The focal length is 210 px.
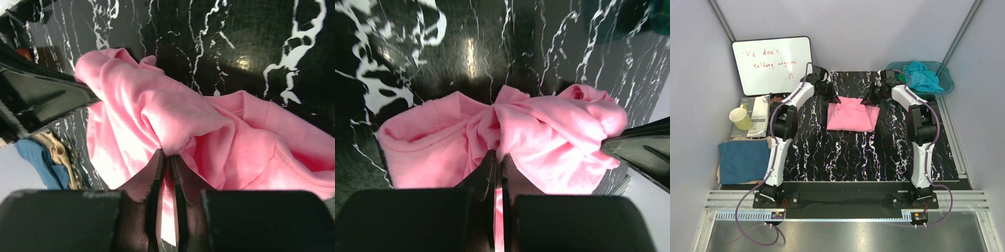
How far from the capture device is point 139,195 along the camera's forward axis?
0.072 meters

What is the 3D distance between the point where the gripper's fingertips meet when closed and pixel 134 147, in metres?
0.042

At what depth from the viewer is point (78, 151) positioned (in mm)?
474

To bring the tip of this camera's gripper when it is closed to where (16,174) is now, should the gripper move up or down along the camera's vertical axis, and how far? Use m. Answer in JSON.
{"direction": "down", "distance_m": 0.144}

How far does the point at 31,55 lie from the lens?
0.437m

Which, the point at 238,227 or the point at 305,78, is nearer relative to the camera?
the point at 238,227

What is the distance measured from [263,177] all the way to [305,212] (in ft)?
0.416

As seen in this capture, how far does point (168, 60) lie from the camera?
0.660 feet

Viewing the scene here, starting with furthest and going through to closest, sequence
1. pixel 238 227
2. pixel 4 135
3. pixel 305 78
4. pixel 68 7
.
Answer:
pixel 68 7 > pixel 4 135 > pixel 305 78 > pixel 238 227

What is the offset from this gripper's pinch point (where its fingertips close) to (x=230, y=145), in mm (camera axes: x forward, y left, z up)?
(4, -47, 6)

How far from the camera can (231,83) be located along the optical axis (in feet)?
0.549

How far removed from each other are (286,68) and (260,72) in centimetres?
1.7

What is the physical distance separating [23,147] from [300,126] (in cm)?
73.5

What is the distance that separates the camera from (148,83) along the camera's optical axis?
0.558 feet

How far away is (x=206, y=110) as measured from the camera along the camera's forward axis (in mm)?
158

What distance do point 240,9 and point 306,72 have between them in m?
0.063

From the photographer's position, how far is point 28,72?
0.604 feet

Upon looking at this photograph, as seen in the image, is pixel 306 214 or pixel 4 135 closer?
pixel 306 214

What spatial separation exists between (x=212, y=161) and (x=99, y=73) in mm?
128

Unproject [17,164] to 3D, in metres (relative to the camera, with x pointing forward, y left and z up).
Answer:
(0.701, 0.526, -0.125)

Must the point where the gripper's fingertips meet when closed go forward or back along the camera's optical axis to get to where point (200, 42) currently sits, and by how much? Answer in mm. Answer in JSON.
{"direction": "forward", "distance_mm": 22}

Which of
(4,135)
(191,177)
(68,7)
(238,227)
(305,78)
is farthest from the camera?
(68,7)

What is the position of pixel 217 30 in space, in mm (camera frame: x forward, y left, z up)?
(159, -37, 76)

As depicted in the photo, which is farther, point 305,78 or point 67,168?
point 67,168

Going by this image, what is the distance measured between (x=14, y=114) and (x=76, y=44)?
160 mm

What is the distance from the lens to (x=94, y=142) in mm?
236

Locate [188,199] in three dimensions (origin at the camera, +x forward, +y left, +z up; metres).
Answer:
(0.065, -0.006, -0.022)
